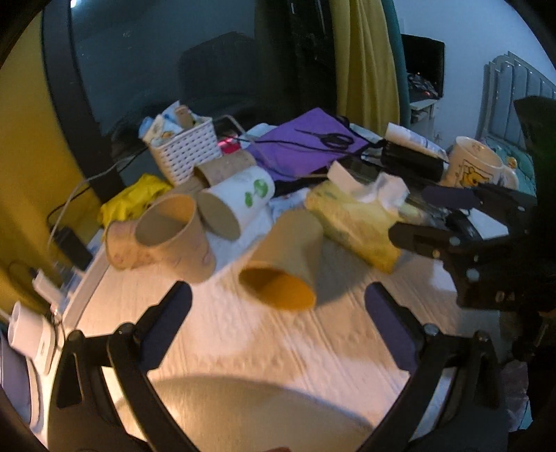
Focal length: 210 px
Would a coin placed midway between the tan paper cup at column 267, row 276 and the yellow tissue pack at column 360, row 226 be on the right of the yellow tissue pack in the photo?
=> No
Suppose the camera faces due south. Is the yellow tissue pack on the east or west side of the tan paper cup?
=> West
